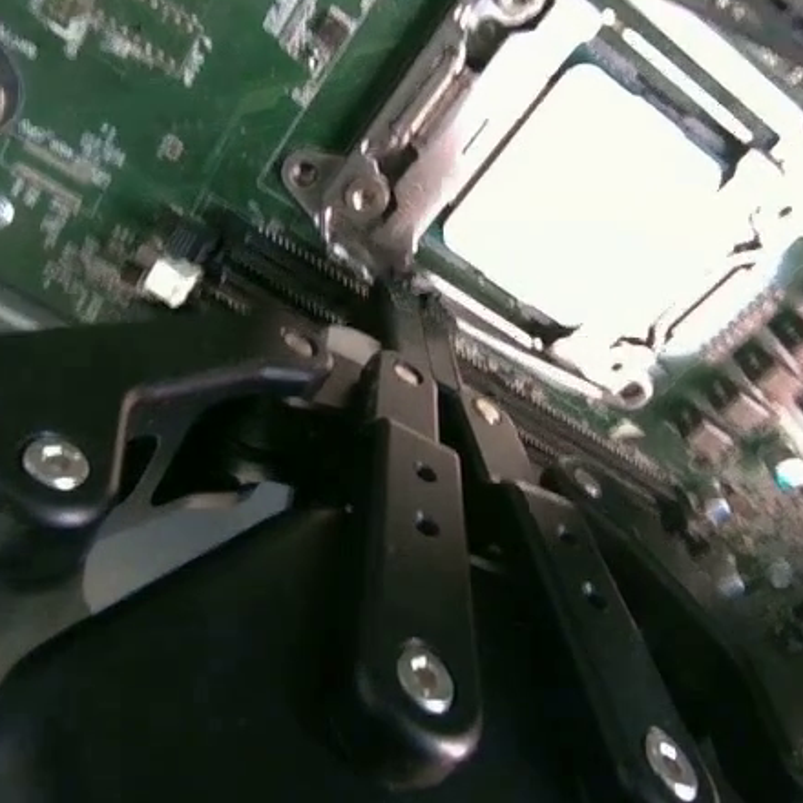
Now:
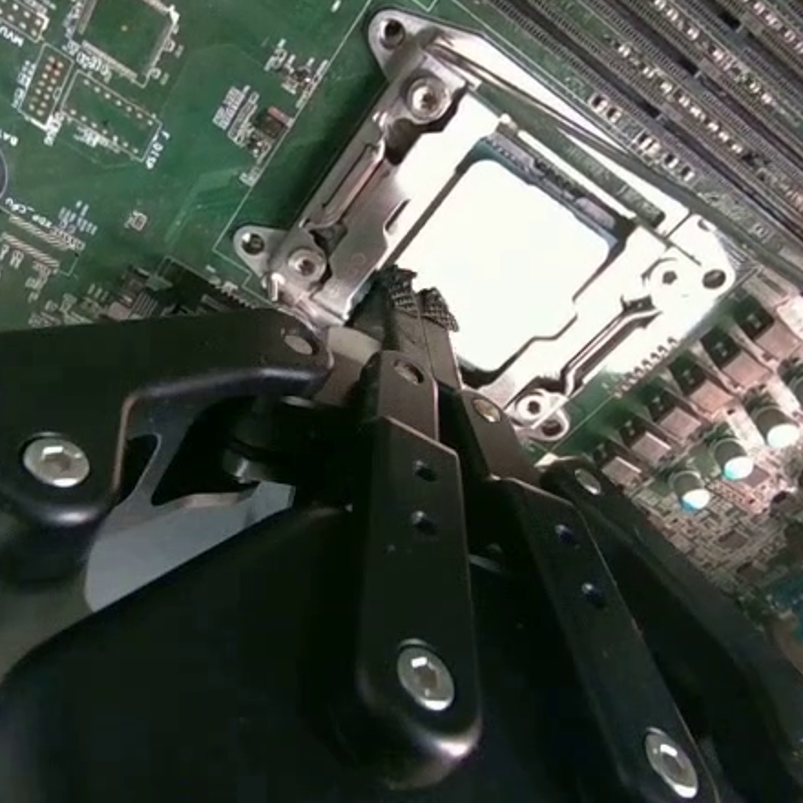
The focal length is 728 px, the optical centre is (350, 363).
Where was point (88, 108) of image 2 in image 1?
[118, 10]
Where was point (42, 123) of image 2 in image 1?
[64, 28]
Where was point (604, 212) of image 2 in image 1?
[714, 133]
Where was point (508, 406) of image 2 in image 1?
[587, 365]
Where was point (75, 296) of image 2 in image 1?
[98, 240]
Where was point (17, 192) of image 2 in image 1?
[33, 114]
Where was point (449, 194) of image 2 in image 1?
[537, 109]
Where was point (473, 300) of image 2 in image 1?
[558, 238]
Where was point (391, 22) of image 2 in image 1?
out of view
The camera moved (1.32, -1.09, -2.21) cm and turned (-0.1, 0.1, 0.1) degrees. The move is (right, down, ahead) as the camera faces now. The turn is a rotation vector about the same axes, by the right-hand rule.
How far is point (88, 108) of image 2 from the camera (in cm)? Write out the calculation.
Match in image 1: (118, 10)
Lens distortion: small
Without the rotation = (118, 10) rotated by (0.1, -0.1, -0.1) degrees = (116, 9)
Parallax in y = 9 - 108 = -99 px
Pixels from centre = 9 - 363 = -354 px
Depth = (focal length * move down - pixels from centre * move ahead) / parallax = (728 * (-1.09) - (-354) * (-2.21)) / (-99) = (-793.52 - 782.34) / (-99) = -1575.86 / (-99) = 15.9 cm
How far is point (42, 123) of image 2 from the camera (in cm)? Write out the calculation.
Match in image 1: (64, 28)
Lens distortion: small
Without the rotation = (64, 28) rotated by (0.1, -0.1, -0.1) degrees = (62, 27)
Parallax in y = 27 - 123 = -96 px
Pixels from centre = 27 - 363 = -336 px
Depth = (focal length * move down - pixels from centre * move ahead) / parallax = (728 * (-1.09) - (-336) * (-2.21)) / (-96) = (-793.52 - 742.56) / (-96) = -1536.08 / (-96) = 16.0 cm
